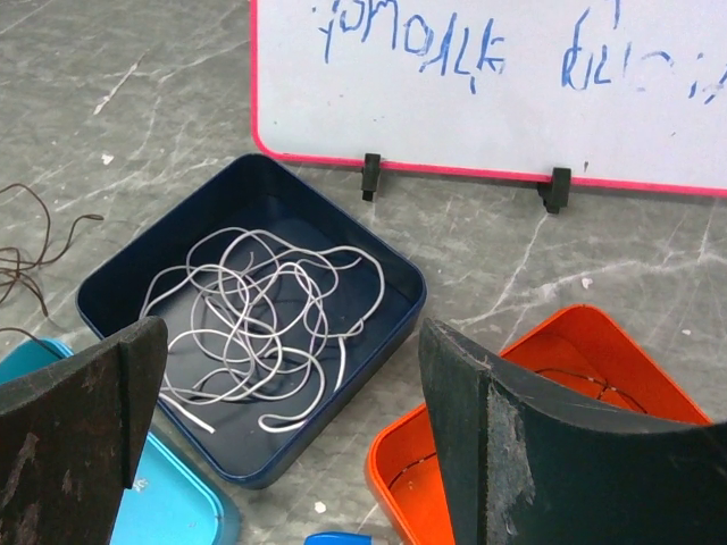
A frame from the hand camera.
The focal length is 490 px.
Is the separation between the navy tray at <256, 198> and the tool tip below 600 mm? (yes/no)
yes
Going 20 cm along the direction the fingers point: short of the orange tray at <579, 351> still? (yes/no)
no
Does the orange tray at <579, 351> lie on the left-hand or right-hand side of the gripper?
right
